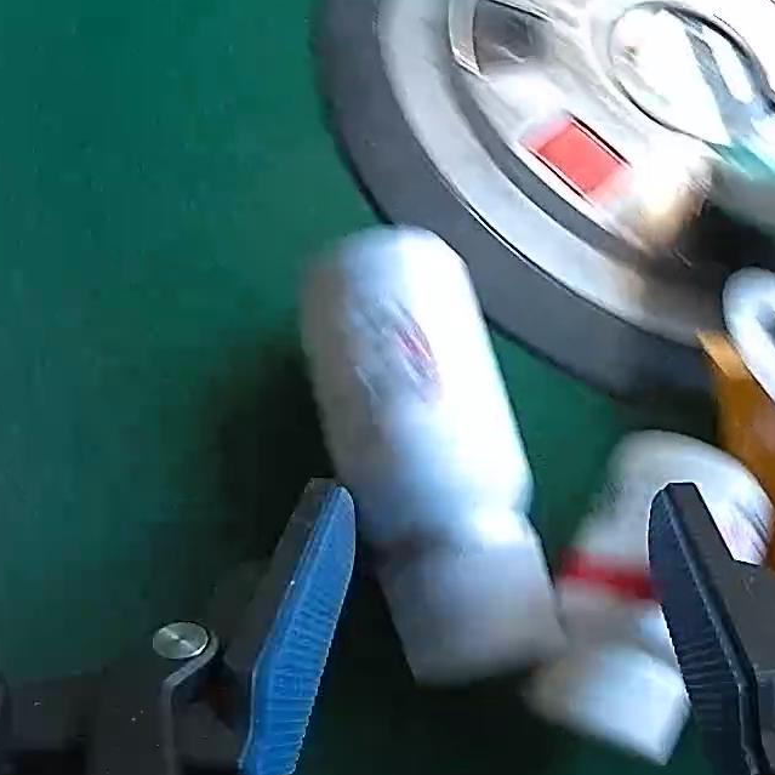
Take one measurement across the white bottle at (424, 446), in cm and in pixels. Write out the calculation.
Real size ~ 8.3 cm
Edges: (360, 234), (494, 673)
Apparent size = sqrt((494 - 360)**2 + (673 - 234)**2) = 459 px
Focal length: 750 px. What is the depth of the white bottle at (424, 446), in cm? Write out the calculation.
Depth = focal length * real size / apparent size = 750 * 8.3 / 459 = 13.6 cm
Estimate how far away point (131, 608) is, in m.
0.131
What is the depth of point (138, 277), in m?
0.159
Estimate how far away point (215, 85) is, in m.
0.185
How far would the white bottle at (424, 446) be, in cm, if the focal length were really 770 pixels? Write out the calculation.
Depth = focal length * real size / apparent size = 770 * 8.3 / 459 = 13.9 cm
